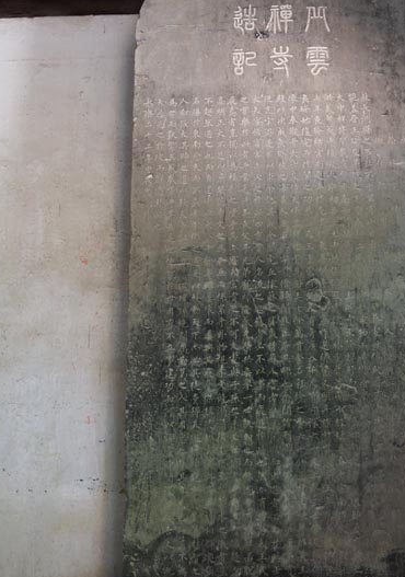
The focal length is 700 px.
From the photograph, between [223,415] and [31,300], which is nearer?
[223,415]

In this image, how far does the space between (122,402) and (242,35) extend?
1347 millimetres

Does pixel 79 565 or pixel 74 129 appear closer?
pixel 79 565

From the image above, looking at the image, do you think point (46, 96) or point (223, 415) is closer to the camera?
point (223, 415)

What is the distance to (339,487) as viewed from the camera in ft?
6.73

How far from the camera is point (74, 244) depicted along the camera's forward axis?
263cm

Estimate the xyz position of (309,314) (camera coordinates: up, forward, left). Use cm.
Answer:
(-8, 221, -34)

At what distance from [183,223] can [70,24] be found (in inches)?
43.2

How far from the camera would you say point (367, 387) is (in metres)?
2.13

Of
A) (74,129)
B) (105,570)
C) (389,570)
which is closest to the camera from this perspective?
(389,570)

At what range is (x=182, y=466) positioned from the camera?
6.96 feet

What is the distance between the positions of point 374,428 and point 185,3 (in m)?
1.63

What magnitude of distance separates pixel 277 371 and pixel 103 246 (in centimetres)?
85

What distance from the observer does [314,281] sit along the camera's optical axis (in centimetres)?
223

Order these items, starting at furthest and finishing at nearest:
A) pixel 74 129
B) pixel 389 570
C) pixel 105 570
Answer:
pixel 74 129 → pixel 105 570 → pixel 389 570

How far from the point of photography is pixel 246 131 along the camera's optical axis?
2.41m

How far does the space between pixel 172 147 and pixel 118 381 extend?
0.83 metres

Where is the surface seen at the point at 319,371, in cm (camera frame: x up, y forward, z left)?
(-26, 216, -36)

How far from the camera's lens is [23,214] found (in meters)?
2.68

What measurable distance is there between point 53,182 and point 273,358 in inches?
44.1

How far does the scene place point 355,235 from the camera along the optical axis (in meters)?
2.26

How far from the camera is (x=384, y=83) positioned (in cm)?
243

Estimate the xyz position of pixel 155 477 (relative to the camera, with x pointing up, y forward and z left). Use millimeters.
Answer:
(-581, 2122, 142)
